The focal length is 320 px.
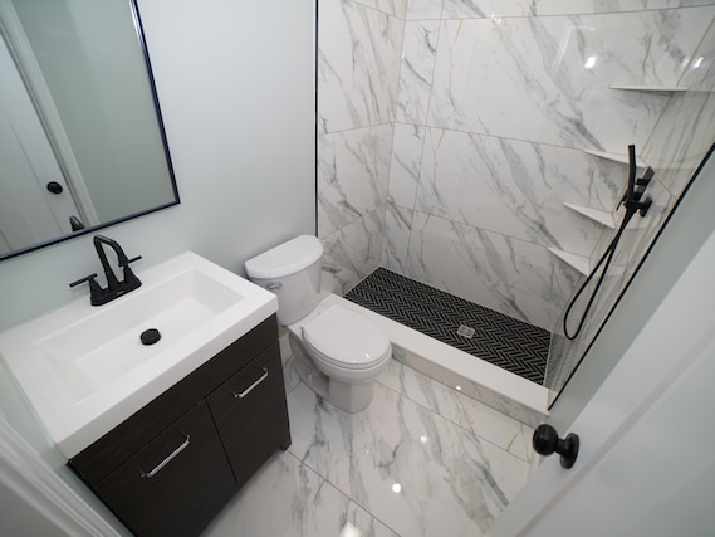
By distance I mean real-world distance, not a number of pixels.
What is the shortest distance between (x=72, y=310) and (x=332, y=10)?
5.18 feet

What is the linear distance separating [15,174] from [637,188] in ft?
6.92

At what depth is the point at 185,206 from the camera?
1.18 meters

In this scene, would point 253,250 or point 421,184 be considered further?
point 421,184

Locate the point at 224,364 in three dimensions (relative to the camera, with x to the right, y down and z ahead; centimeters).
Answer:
(-40, 29, 94)

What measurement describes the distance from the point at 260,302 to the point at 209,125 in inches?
27.4

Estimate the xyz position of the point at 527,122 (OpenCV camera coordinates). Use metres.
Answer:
(0.93, -0.80, 1.77)

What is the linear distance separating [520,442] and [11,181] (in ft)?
7.14

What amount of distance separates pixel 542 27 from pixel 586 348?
1522mm

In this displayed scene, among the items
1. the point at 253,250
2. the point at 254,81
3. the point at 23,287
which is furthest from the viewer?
the point at 253,250

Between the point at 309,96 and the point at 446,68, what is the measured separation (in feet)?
2.93

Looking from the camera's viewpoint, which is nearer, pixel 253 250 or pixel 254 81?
pixel 254 81

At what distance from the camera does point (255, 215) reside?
1476 millimetres

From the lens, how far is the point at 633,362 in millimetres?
411

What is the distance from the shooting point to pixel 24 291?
0.86 m

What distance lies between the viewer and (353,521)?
1.29 meters

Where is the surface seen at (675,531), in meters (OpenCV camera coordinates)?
(0.33, 0.28, 0.34)

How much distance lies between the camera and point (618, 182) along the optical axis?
163 centimetres

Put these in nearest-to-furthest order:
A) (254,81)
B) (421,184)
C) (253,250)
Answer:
(254,81)
(253,250)
(421,184)

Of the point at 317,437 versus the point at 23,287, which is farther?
the point at 317,437

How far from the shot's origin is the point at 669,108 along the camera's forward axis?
1.40 meters

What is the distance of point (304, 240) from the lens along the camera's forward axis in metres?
1.64

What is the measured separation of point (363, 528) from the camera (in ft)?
4.16
